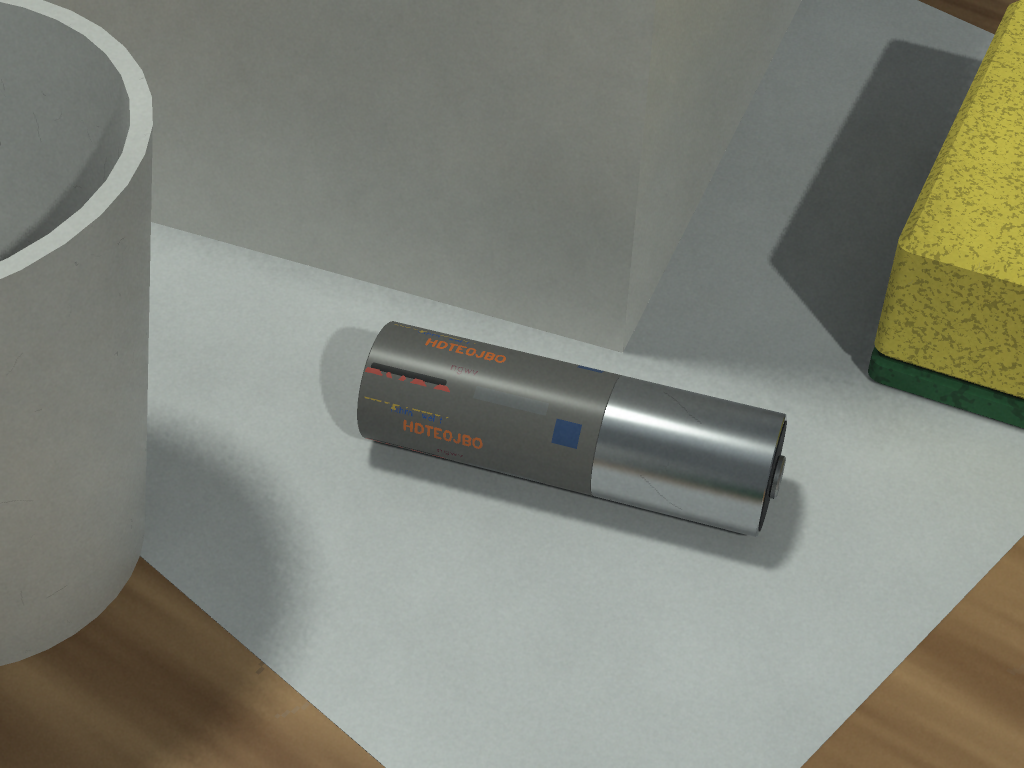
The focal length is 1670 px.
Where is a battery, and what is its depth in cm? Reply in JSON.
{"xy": [573, 427], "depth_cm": 27.4}
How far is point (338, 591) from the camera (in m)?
0.271
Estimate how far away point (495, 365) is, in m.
0.279
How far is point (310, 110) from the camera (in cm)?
30.3
